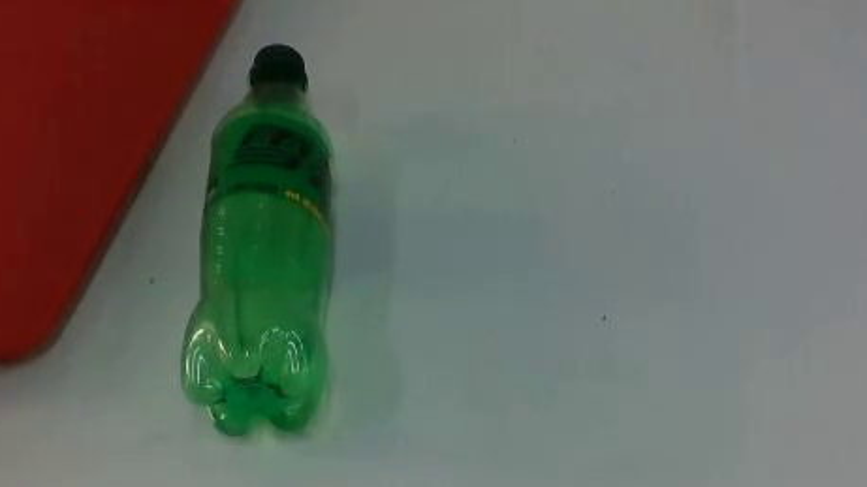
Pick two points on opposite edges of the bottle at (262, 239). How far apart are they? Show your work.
Actual size ≈ 5.8 cm
Edges: (201, 237), (331, 242)
Size in pixels = √((331 - 201)² + (242 - 237)²) = 130 px
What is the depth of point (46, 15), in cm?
72.3
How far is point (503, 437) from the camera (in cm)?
48.7
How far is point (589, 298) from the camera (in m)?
0.537
